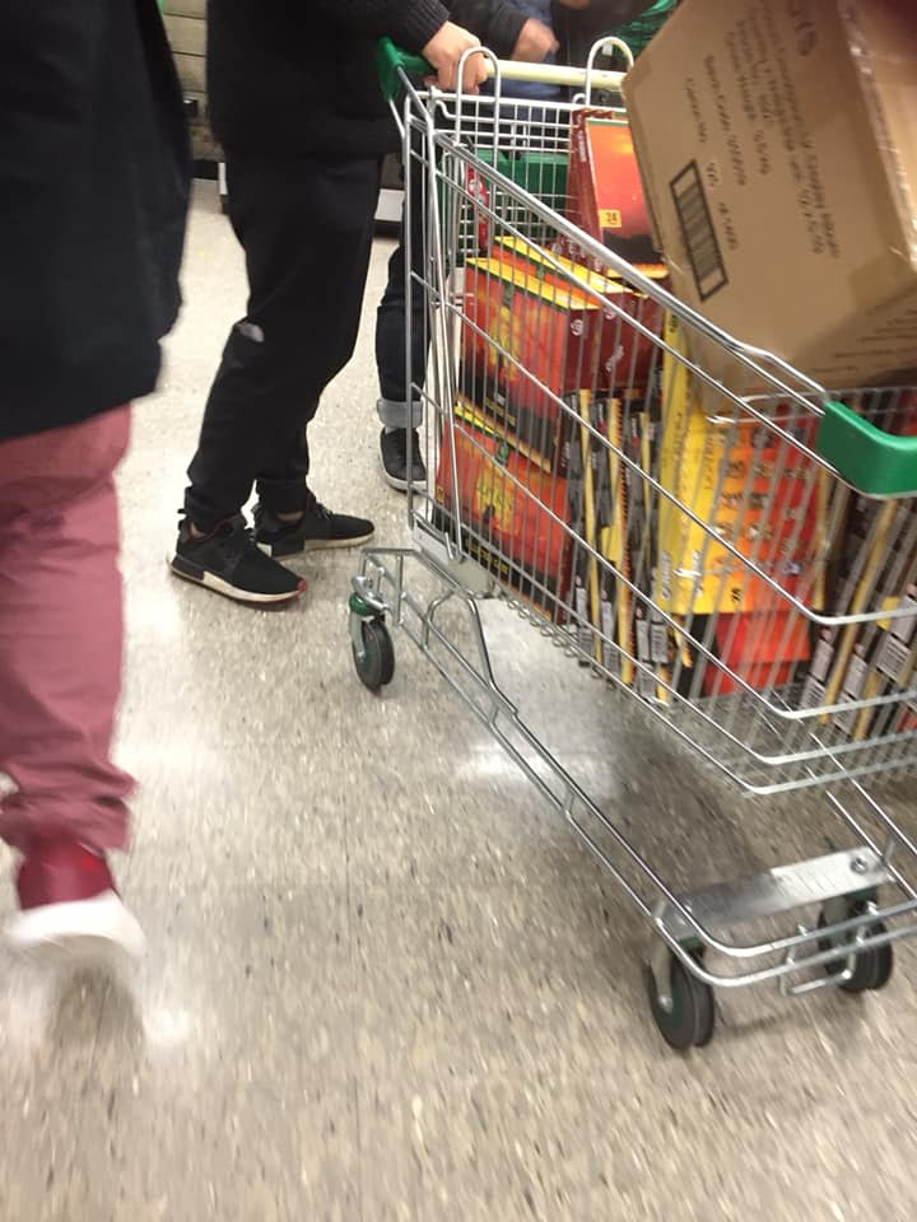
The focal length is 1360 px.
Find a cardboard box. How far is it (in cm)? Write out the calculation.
Pixel: (507, 512)
Edge pixels: (456, 423), (561, 598)
Apparent size = √((561 − 456)² + (598 − 423)²) = 204 px
Physical size ≈ 27.9 cm
Distance from the camera = focal length × physical size / apparent size = 1360 × 27.9 / 204 = 186.0 cm
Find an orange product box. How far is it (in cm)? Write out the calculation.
Pixel: (526, 354)
Edge pixels: (506, 252), (552, 469)
Apparent size = √((552 − 506)² + (469 − 252)²) = 222 px
Physical size ≈ 28.6 cm
Distance from the camera = focal length × physical size / apparent size = 1360 × 28.6 / 222 = 175.2 cm
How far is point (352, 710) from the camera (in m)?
2.147
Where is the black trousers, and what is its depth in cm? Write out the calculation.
Pixel: (284, 327)
Edge pixels: (236, 513), (325, 162)
Apparent size = √((325 − 236)² + (513 − 162)²) = 362 px
Physical size ≈ 58.3 cm
Distance from the camera = focal length × physical size / apparent size = 1360 × 58.3 / 362 = 219.0 cm
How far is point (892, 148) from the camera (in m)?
1.292
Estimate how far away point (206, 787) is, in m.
1.955
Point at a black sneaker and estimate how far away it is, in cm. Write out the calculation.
Pixel: (233, 565)
Edge pixels: (177, 544), (302, 592)
Apparent size = √((302 − 177)² + (592 − 544)²) = 134 px
Physical size ≈ 23.9 cm
Distance from the camera = focal length × physical size / apparent size = 1360 × 23.9 / 134 = 242.6 cm
